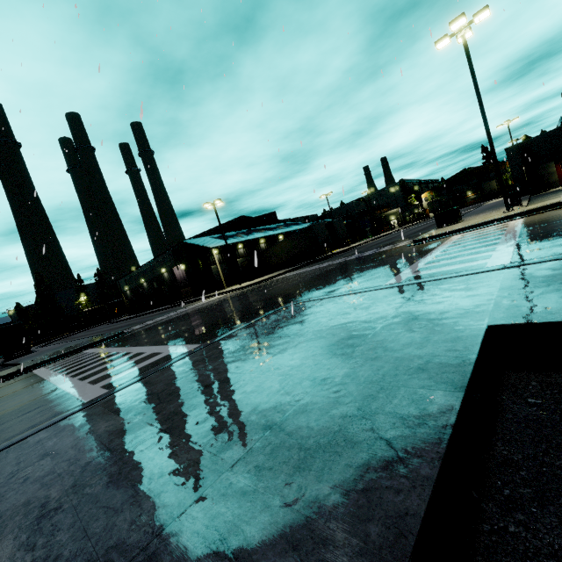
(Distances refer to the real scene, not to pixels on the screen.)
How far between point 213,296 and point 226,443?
29.7 meters

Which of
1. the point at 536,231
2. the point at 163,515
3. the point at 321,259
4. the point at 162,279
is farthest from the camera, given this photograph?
the point at 162,279

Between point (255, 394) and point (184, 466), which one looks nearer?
point (184, 466)

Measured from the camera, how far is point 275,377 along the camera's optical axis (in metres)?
3.30

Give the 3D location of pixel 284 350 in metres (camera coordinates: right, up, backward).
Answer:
(0.06, -1.03, -4.13)

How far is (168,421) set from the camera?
3027 mm

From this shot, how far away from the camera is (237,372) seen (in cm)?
385

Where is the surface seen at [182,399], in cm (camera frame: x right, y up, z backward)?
(-124, -149, -352)

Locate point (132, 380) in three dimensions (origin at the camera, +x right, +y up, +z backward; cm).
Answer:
(-273, -183, -515)

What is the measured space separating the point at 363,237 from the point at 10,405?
238ft

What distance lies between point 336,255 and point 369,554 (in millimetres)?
36912

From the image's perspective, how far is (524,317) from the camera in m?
2.79

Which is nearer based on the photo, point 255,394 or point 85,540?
point 85,540

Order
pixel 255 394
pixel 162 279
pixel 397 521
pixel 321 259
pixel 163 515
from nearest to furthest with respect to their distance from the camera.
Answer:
1. pixel 397 521
2. pixel 163 515
3. pixel 255 394
4. pixel 321 259
5. pixel 162 279

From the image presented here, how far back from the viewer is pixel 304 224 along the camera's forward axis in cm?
5178

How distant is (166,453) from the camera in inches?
95.4

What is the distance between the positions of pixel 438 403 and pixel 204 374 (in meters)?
3.27

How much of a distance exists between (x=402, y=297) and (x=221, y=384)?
339 cm

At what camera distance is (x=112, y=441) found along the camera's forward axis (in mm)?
2992

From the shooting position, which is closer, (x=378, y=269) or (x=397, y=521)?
(x=397, y=521)

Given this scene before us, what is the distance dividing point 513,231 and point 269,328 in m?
9.87

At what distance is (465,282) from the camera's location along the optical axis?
4648 millimetres

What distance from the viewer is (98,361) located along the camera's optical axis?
431 inches
